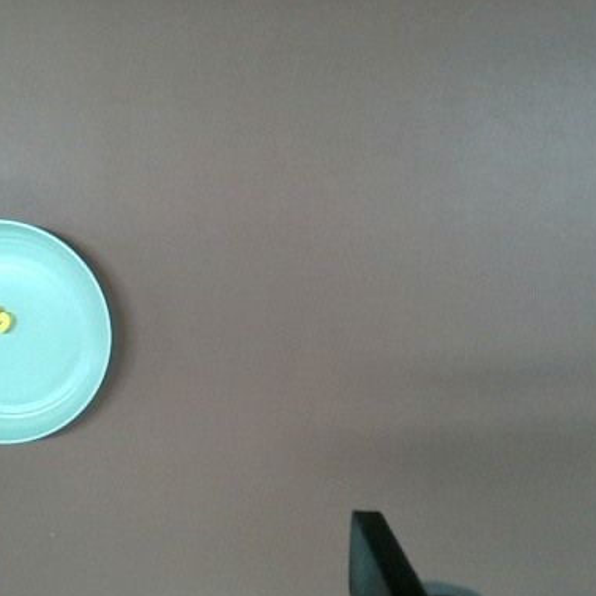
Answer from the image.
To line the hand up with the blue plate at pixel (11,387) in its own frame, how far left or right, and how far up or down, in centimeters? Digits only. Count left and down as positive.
[+17.2, +6.3]
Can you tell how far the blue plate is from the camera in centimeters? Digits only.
55.6
